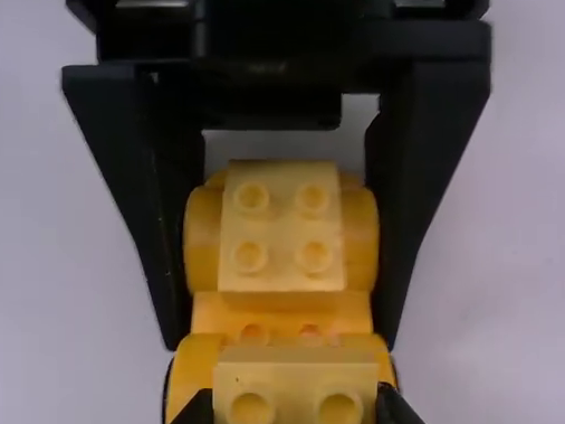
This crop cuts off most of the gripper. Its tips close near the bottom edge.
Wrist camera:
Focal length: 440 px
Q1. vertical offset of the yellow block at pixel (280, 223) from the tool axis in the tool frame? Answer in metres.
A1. 0.030 metres up.

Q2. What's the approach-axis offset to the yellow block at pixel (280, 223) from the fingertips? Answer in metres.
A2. 0.034 metres.

